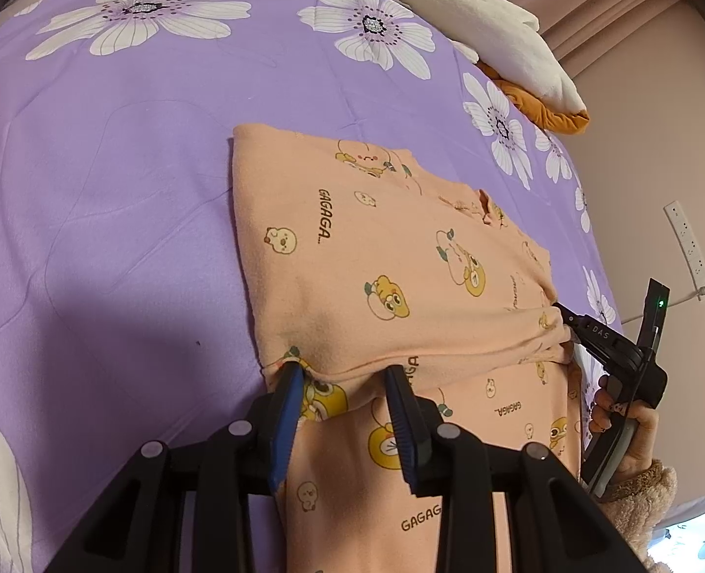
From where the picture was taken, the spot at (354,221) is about 13.8 centimetres away.
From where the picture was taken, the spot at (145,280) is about 9.0 centimetres away.
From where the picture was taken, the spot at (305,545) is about 7.7 centimetres away.
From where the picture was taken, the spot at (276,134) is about 13.9 centimetres away.
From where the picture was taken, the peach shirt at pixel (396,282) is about 13.8 centimetres away.
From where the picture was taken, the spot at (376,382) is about 11.6 centimetres away.
